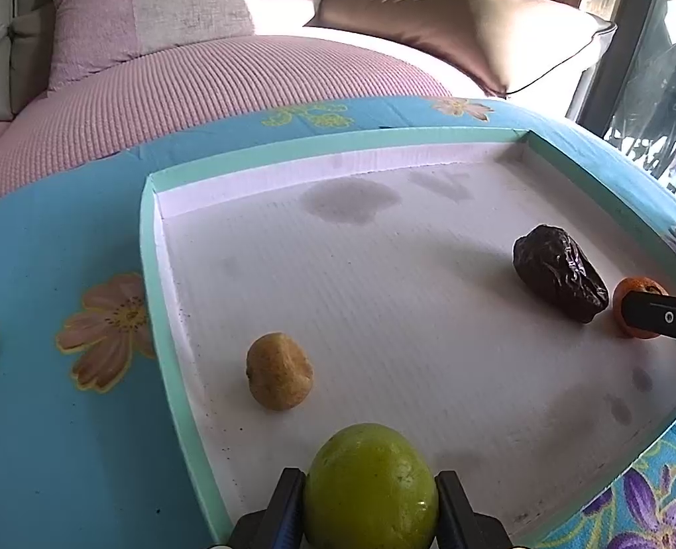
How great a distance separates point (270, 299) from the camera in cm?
18.4

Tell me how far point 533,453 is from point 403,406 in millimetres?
57

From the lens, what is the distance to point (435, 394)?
0.15m

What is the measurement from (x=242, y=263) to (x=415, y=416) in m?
0.11

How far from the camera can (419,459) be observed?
100 mm

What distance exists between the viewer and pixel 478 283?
20.1 centimetres

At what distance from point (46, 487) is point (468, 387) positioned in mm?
179

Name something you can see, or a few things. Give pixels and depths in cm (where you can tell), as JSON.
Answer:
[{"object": "blue flowered cloth", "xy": [46, 502], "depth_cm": 10.8}, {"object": "yellowish round fruit", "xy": [280, 371], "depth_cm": 13.3}, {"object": "big green fruit", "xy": [371, 502], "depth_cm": 8.6}, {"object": "tray", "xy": [177, 330]}]

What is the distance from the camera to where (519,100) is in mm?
538

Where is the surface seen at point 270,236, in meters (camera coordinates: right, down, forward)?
(-0.036, -0.021, 0.218)

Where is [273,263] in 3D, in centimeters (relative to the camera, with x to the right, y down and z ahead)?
(-3.2, -0.6, 20.2)

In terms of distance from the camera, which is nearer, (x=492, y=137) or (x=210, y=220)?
(x=210, y=220)

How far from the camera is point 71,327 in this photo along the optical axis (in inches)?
6.83

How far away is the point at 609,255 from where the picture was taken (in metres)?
0.24

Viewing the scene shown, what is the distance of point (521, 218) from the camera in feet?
0.83

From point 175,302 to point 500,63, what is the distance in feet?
1.89

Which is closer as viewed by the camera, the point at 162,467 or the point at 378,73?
the point at 162,467

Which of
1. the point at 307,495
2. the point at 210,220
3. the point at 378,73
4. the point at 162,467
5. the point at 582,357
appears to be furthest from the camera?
the point at 378,73
